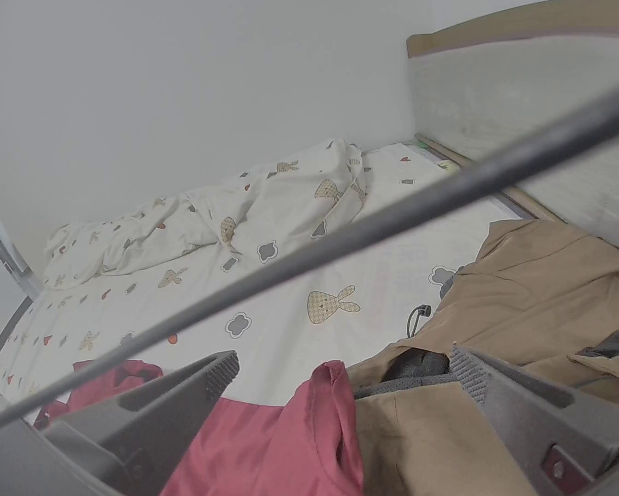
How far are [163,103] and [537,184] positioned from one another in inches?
47.57

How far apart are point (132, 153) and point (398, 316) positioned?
1.180 m

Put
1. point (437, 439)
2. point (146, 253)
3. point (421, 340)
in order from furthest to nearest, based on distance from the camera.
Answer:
point (146, 253) > point (421, 340) > point (437, 439)

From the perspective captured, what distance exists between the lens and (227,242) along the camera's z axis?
537 millimetres

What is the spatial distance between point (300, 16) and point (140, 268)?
0.985 m

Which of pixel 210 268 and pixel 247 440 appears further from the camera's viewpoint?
pixel 210 268

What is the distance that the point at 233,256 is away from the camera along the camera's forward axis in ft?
1.841

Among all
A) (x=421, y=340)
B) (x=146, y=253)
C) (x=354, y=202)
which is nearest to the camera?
(x=421, y=340)

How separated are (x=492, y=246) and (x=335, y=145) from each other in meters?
0.592

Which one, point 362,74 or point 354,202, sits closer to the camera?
point 354,202

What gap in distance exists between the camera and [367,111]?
0.832m

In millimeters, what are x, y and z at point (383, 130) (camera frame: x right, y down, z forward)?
(293, -478, 875)

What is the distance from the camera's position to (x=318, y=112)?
833 mm

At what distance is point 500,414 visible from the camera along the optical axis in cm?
5.1

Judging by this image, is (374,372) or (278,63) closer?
(374,372)

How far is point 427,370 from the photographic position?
0.181m

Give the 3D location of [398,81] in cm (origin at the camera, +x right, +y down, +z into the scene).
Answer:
(32.9, -64.6, 76.0)

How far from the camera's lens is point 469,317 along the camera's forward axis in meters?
0.175

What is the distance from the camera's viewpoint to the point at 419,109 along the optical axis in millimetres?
759

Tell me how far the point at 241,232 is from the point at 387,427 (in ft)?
1.494

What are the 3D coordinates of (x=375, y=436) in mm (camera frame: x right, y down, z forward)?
(49, 157, 164)

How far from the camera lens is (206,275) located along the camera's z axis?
0.535 metres

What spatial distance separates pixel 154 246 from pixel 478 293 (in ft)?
2.625
